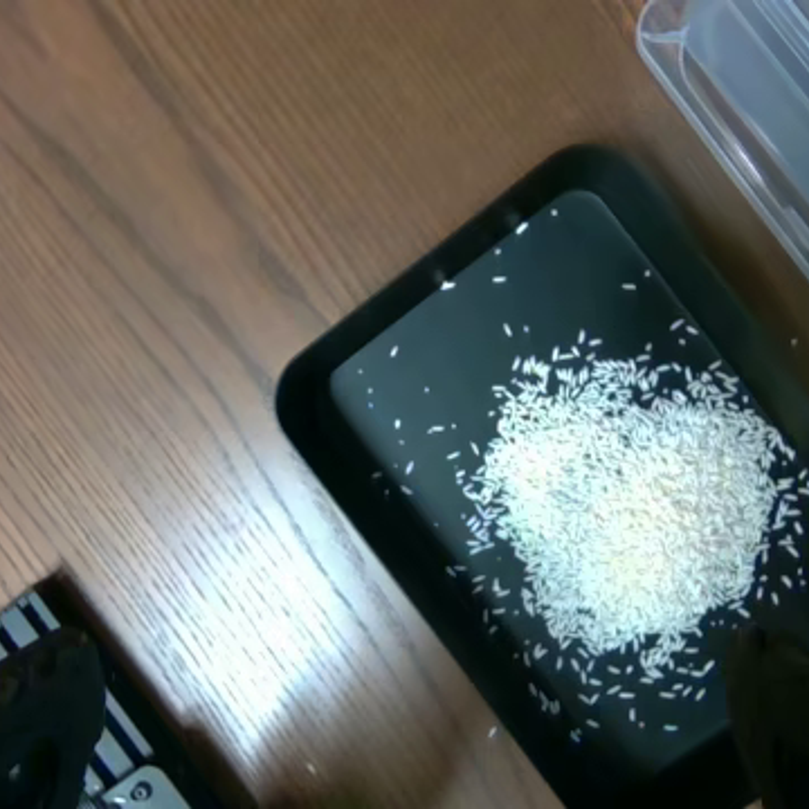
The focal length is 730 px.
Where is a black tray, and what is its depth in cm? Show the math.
Location: (574, 259)
Edge pixels: (447, 645), (796, 383)
Size in the image = √((796 - 447)² + (645 - 383)²) = 436 px
Real size ≈ 20.4 cm
Depth = focal length × real size / size in the image = 730 × 20.4 / 436 = 34.2 cm
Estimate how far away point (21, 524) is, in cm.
38.9
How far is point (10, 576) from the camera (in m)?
0.391
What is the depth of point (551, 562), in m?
0.351
